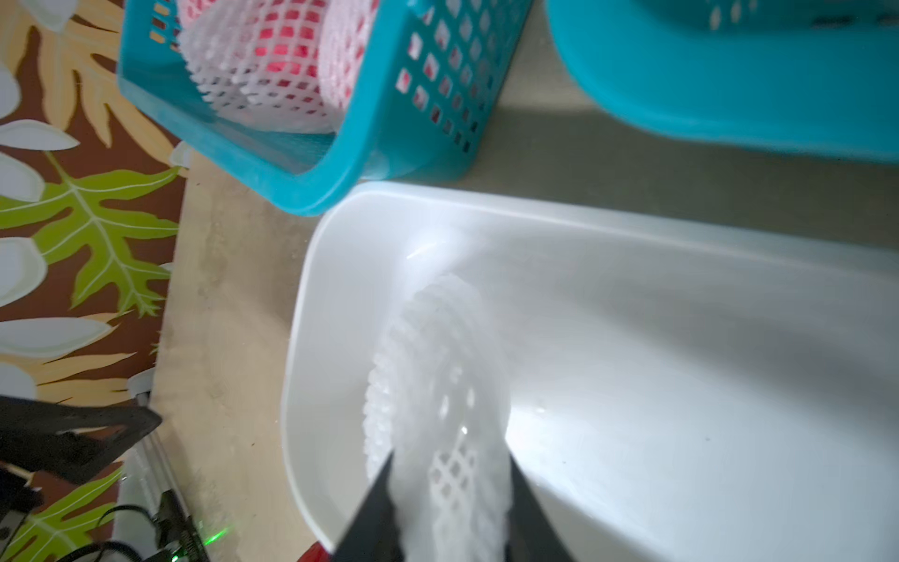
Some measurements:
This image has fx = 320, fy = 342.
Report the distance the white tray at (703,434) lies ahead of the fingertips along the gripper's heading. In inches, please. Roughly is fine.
1 inch.
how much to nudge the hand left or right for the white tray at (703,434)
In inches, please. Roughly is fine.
Right by 4 inches.
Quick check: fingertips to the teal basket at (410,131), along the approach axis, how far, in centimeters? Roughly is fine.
6 centimeters.
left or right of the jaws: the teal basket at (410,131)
Left.
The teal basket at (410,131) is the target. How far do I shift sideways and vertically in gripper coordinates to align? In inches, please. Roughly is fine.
It's 1 inch left and 3 inches up.
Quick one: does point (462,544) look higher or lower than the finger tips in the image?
In the image, point (462,544) appears lower than the finger tips.
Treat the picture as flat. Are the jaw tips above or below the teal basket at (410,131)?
The jaw tips appear below the teal basket at (410,131) in the picture.
